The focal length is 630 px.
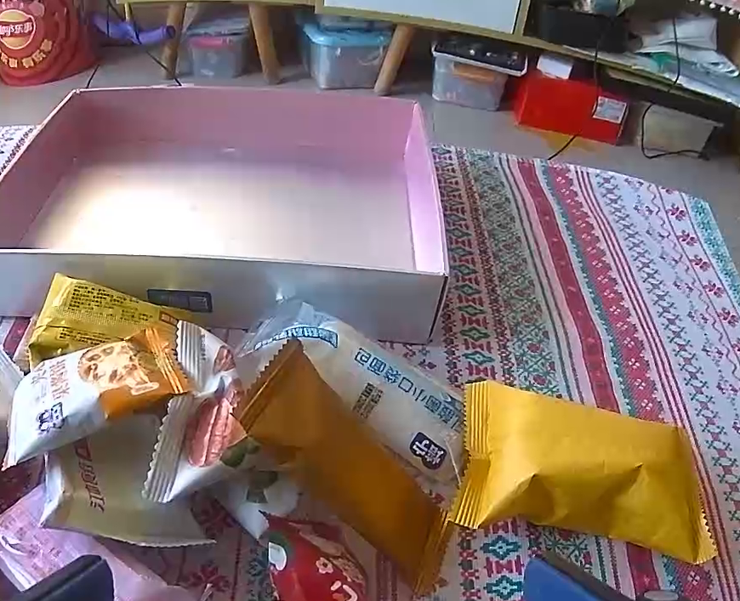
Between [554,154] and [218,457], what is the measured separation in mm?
1144

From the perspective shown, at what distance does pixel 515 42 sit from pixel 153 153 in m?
0.962

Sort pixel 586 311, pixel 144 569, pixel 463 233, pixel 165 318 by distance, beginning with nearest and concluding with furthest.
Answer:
pixel 144 569
pixel 165 318
pixel 586 311
pixel 463 233

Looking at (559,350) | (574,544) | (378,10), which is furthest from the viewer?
(378,10)

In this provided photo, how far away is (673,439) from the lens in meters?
0.240

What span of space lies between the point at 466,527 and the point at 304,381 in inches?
3.77

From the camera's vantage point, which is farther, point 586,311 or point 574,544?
point 586,311

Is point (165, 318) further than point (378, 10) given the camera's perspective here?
No

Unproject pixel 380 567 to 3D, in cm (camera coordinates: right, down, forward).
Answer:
(0.5, 10.3, 23.1)

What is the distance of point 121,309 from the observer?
26.3 centimetres

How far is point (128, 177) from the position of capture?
41.2 cm

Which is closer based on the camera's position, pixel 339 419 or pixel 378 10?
pixel 339 419

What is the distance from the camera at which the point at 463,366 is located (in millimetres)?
317

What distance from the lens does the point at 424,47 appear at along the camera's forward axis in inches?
51.02

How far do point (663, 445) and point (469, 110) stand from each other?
3.799 ft

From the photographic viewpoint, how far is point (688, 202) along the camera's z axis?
0.479 metres

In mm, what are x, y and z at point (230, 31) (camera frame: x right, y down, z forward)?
(-272, -567, 1211)

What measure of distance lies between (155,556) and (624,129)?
134.8 cm

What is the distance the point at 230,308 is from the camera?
12.00 inches

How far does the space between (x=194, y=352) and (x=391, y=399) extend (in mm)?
86

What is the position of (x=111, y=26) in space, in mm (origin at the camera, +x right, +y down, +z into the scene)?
(-550, -636, 1241)

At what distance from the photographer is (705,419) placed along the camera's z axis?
1.037ft

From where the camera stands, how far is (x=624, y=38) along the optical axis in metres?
1.122
